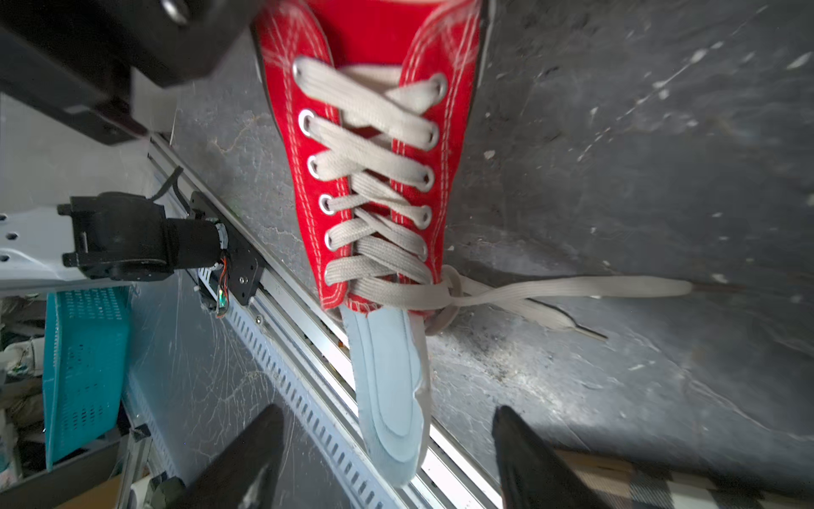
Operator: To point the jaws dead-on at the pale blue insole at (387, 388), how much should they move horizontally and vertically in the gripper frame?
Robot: left 3 mm, down 26 mm
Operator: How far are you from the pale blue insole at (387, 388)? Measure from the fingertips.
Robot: about 42 mm
